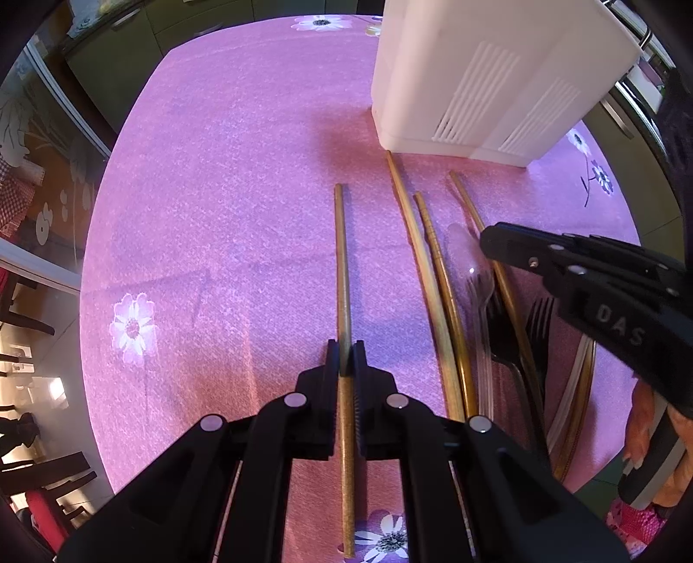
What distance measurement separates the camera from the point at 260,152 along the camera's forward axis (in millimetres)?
151

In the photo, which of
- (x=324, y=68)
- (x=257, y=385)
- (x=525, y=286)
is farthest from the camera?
(x=324, y=68)

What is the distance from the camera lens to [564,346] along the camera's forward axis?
5.39 inches

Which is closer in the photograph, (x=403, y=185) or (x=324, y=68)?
(x=403, y=185)

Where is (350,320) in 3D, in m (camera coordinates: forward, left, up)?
(0.131, -0.003, -0.018)

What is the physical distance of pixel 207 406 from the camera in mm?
116

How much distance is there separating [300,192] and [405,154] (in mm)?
74

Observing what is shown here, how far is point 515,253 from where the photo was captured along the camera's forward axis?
0.110 metres

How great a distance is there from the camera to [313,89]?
6.65 inches

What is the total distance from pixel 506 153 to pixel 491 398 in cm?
16.6

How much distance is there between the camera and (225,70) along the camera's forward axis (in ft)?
0.570

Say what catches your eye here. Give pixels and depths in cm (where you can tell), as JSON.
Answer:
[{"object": "white holder", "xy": [489, 73]}, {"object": "single wooden chopstick", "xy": [342, 268], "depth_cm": 13.7}, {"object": "clear plastic spoon", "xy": [474, 268]}, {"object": "pink tablecloth", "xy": [225, 208], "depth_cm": 14.1}]

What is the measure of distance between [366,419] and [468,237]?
12.2cm

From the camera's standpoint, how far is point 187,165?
0.479 feet

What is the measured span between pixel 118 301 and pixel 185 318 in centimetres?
5.6

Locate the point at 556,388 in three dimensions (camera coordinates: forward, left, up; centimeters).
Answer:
(13.0, -14.8, -7.3)

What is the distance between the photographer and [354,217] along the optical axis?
5.69 inches

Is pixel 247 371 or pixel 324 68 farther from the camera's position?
pixel 324 68
